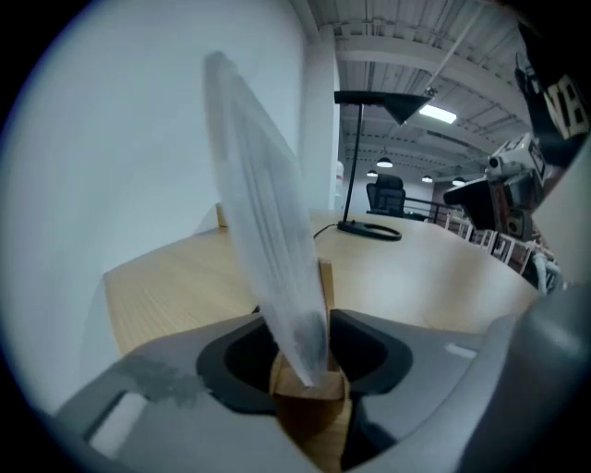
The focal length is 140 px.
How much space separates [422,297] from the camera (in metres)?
0.159

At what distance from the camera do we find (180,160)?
0.270m

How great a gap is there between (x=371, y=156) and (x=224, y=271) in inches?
188.00

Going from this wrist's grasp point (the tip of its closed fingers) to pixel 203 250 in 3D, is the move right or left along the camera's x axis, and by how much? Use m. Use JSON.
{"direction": "left", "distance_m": 0.223}

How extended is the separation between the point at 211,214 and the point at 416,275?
0.556 metres

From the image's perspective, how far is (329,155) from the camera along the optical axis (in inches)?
39.79

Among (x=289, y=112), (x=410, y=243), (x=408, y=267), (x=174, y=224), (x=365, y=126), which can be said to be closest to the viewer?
(x=408, y=267)

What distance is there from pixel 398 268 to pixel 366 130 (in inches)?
164.45

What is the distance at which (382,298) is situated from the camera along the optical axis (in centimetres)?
16.5

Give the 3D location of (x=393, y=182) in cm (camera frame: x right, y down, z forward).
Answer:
(100.8, -59.3, 124.3)

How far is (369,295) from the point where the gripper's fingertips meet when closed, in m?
0.116

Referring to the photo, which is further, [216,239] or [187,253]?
[216,239]

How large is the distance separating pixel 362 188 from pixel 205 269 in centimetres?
417.1

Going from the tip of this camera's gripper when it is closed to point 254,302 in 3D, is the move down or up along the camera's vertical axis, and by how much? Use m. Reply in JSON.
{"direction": "down", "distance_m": 0.026}

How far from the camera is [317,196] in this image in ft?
3.732

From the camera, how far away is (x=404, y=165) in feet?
10.961

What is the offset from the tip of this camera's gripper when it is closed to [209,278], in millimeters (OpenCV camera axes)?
(-149, 10, 86)

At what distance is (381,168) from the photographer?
11.707 ft

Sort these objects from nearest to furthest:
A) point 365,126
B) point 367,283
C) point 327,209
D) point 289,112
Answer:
point 367,283 < point 289,112 < point 327,209 < point 365,126

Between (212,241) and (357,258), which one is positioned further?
(212,241)

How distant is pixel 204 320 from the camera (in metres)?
0.126

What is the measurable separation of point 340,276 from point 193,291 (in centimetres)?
22.4

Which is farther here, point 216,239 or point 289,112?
point 289,112

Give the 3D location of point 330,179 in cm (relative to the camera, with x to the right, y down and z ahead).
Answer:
(26.3, -48.3, 107.4)

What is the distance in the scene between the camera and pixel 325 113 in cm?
89.0

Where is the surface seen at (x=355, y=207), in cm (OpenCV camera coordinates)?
(154.4, -85.0, 357.3)

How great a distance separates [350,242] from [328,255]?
0.107 meters
